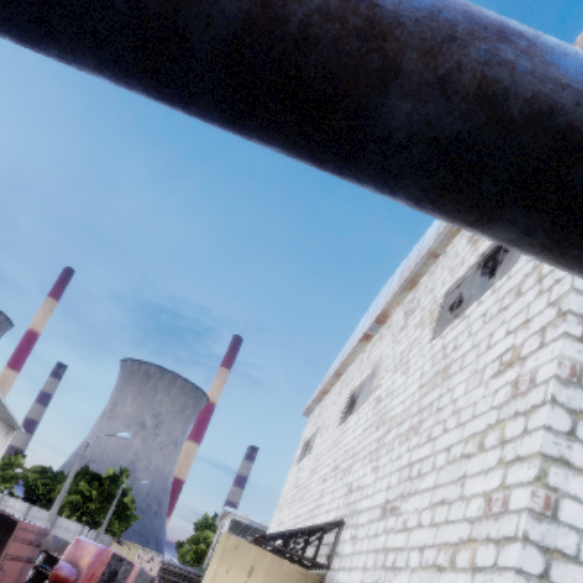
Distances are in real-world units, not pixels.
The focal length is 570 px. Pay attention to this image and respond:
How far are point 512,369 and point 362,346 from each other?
10.6 metres

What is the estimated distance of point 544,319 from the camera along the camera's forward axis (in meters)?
6.01

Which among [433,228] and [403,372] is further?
[433,228]

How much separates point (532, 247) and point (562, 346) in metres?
3.98

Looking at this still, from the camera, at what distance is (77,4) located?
175cm

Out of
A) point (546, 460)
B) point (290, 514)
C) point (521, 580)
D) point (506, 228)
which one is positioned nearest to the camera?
point (506, 228)

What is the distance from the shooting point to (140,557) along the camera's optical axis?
38.3m

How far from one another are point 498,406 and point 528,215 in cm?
483

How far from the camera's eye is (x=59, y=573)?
56.9 feet

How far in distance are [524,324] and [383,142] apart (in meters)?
5.28

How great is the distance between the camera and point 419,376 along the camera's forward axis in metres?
9.70

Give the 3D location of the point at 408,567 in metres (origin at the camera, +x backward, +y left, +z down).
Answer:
(-6.43, -1.40, 3.32)

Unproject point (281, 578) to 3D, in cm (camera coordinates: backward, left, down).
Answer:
(-922, 17, 499)

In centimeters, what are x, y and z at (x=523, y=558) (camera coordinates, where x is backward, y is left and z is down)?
(-442, -189, 219)

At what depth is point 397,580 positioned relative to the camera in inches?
259

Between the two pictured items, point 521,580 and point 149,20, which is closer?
point 149,20

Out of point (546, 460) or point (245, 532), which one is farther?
point (245, 532)

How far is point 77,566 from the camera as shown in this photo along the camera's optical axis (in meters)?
17.6

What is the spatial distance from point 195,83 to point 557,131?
103 centimetres

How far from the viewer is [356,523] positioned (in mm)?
9457

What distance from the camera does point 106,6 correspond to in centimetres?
173

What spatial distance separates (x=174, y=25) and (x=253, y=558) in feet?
28.8

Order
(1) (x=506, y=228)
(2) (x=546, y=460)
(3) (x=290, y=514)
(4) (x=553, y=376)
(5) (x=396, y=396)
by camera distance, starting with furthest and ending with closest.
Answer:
(3) (x=290, y=514), (5) (x=396, y=396), (4) (x=553, y=376), (2) (x=546, y=460), (1) (x=506, y=228)
